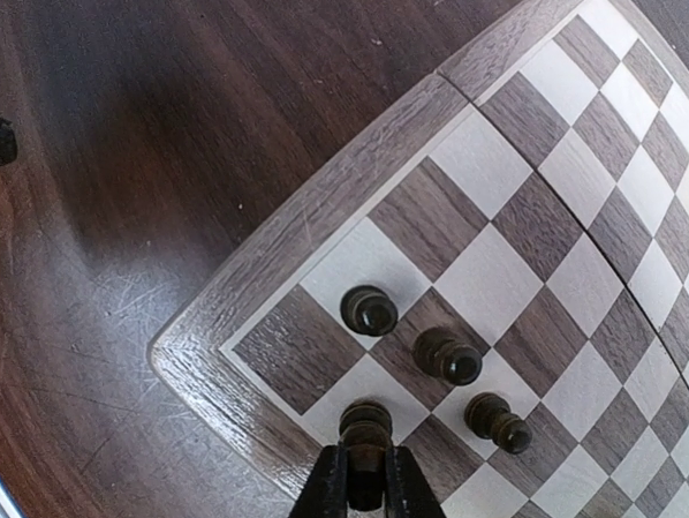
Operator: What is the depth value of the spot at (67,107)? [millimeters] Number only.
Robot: 142
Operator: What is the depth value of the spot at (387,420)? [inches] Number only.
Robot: 5
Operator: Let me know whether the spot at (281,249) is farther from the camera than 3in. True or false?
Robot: True.
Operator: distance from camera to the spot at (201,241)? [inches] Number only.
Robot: 6
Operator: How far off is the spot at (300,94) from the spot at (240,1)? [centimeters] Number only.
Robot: 6
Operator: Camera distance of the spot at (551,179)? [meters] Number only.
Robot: 0.13
